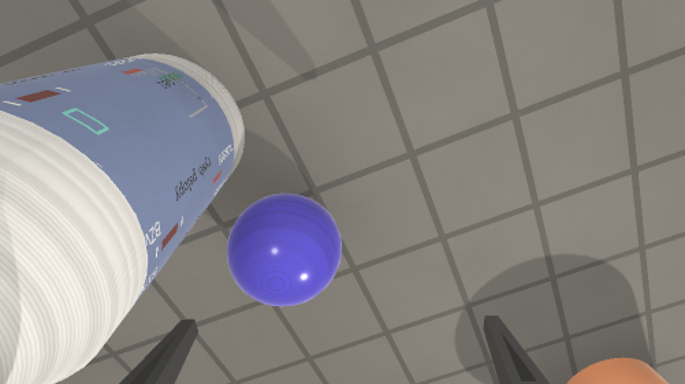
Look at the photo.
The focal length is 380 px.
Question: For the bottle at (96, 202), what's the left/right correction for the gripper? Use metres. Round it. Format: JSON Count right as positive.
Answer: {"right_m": -0.04}

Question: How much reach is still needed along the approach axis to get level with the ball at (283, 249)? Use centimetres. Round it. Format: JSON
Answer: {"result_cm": 3}

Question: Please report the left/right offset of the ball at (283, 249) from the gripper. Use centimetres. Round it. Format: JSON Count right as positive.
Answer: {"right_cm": -2}

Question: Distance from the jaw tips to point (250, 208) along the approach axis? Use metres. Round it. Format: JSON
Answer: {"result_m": 0.04}

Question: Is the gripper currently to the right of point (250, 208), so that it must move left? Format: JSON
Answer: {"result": true}

